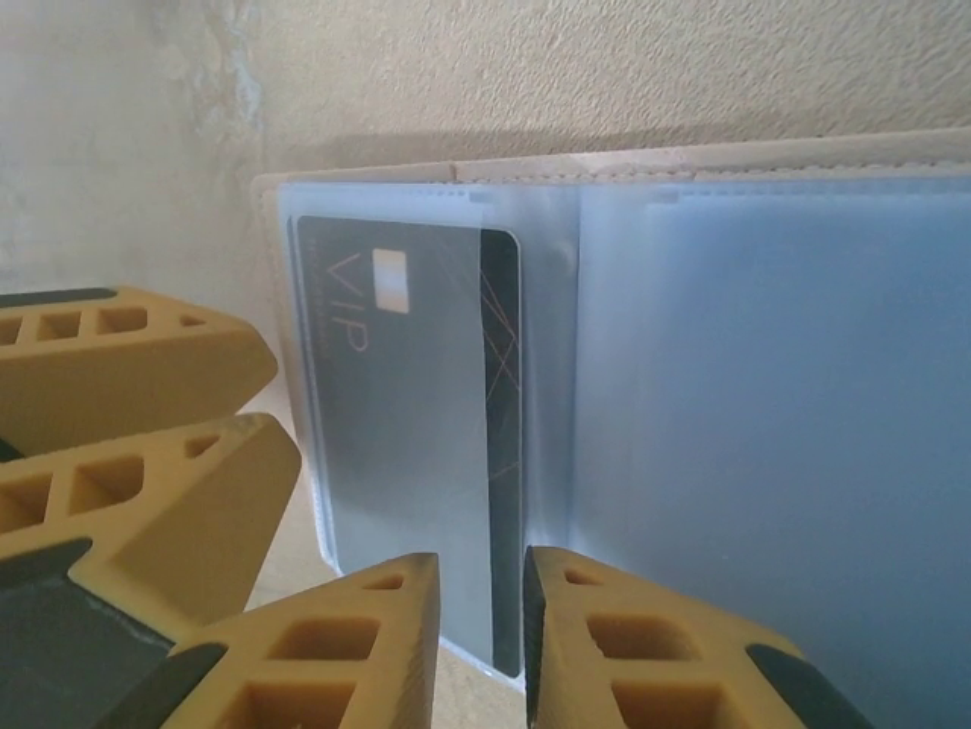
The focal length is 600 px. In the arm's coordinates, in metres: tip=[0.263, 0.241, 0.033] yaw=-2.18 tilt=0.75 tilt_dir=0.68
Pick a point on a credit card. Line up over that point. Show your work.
Credit card: at (402, 454)
Going straight down, the gripper lands at: (536, 542)
Error right in the picture ≈ -0.030 m
Error up in the picture ≈ 0.008 m
Picture right, in the arm's axes = (cos(yaw), sin(yaw)) = (cos(-2.18), sin(-2.18)) = (-0.572, -0.820)
Picture up, in the arm's axes = (-sin(yaw), cos(yaw)) = (0.820, -0.572)
Move = error right * picture right + error up * picture up = -0.030 * (-0.572, -0.820) + 0.008 * (0.820, -0.572) = (0.024, 0.020) m
New position = tip + move = (0.263, 0.241) + (0.024, 0.020) = (0.287, 0.261) m
Distance to move = sqrt(0.024^2 + 0.020^2) = 0.031 m
Already lined up (within 0.02 m)? 0.031 >= 0.02, so no
